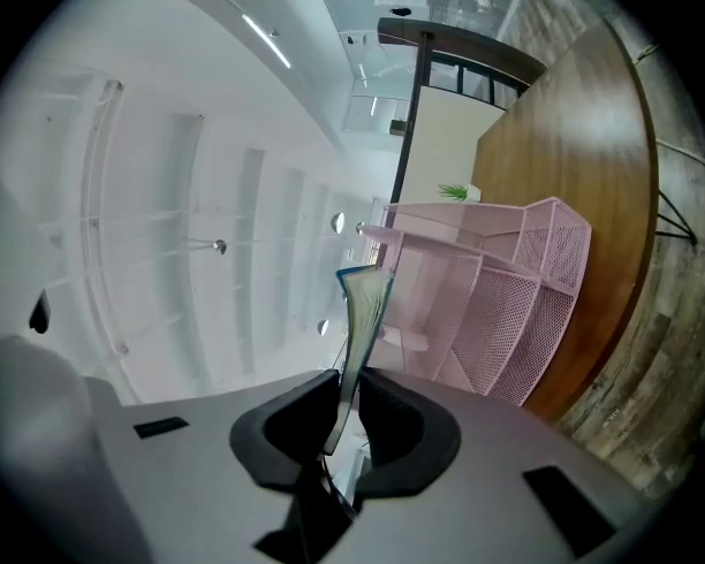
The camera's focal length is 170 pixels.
the spot at pixel (241, 195) vs the spot at pixel (262, 208) farther: spot at pixel (262, 208)
the spot at pixel (237, 235) vs the spot at pixel (251, 268) farther: spot at pixel (251, 268)
the spot at pixel (355, 145) vs the spot at pixel (209, 273) farther: spot at pixel (355, 145)
viewer distance to the spot at pixel (204, 364) (feet): 8
Distance (the spot at pixel (251, 268), the spot at pixel (204, 364)) (feet): 7
distance from the spot at pixel (237, 235) to the spot at pixel (209, 273) (feet): 3
